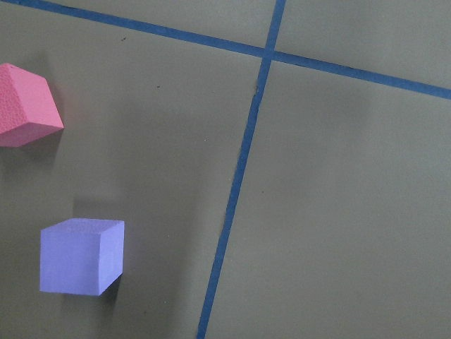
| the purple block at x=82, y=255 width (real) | 83 millimetres |
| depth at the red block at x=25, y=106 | 309 millimetres |
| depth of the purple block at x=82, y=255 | 303 millimetres |
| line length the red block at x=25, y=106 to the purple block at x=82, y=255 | 150 millimetres |
